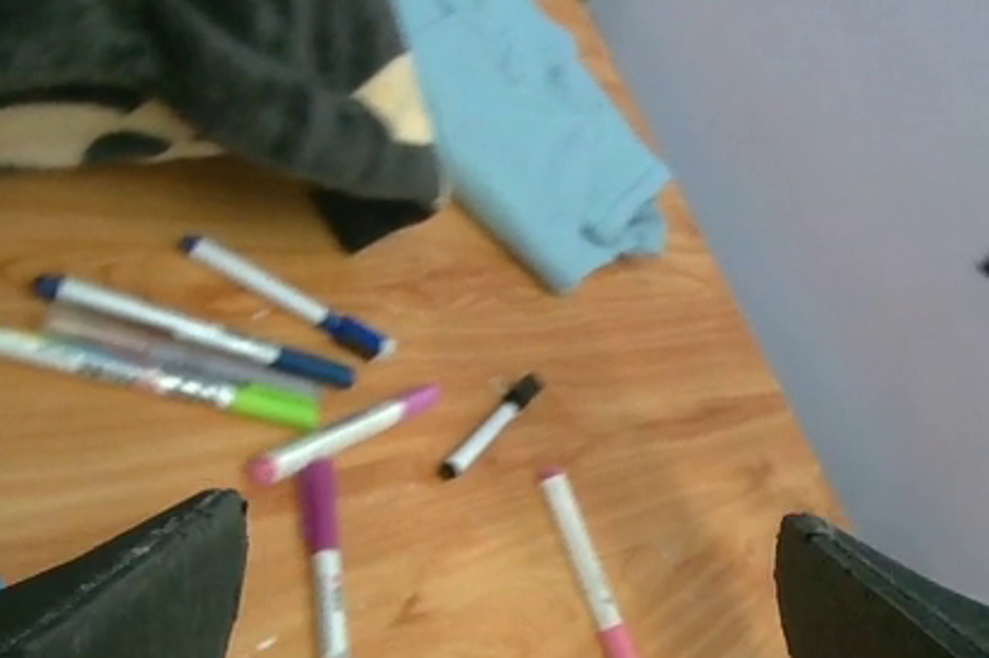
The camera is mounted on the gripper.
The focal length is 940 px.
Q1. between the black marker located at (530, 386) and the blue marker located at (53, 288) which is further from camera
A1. the black marker

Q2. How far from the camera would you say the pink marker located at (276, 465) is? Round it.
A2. ~38 centimetres

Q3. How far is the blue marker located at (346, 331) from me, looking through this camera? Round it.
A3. ~45 centimetres

